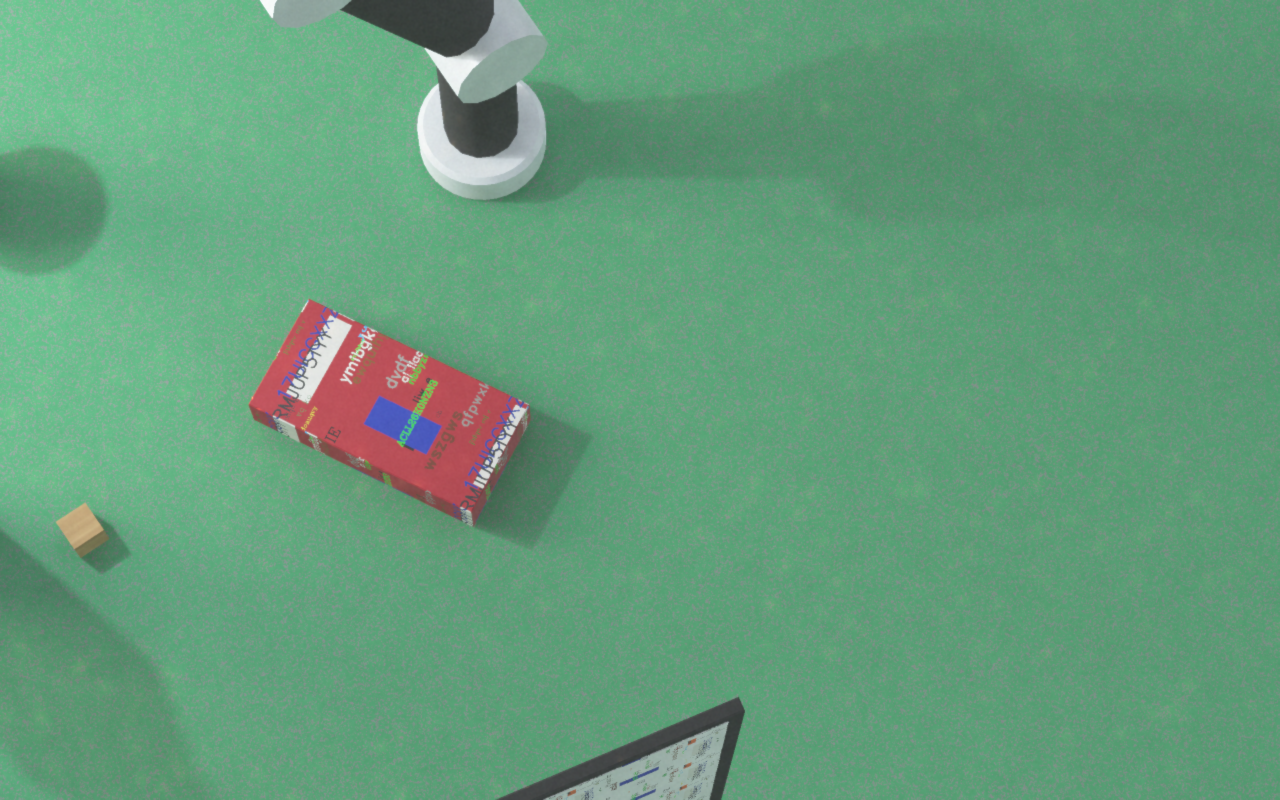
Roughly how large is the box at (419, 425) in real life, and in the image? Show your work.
True size ~ 17.4 cm
Edge pixels: (276, 356), (504, 467)
Size in pixels = sqrt((504 - 276)**2 + (467 - 356)**2) = 254 px
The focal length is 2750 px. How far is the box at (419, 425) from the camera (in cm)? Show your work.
Distance from the camera = focal length * true size / size in pixels = 2750 * 17.4 / 254 = 188.4 cm
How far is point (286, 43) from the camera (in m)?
1.979
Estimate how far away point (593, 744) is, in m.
1.825
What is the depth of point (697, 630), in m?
1.850
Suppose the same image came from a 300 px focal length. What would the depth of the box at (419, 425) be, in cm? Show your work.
Distance from the camera = focal length * true size / size in pixels = 300 * 17.4 / 254 = 20.6 cm
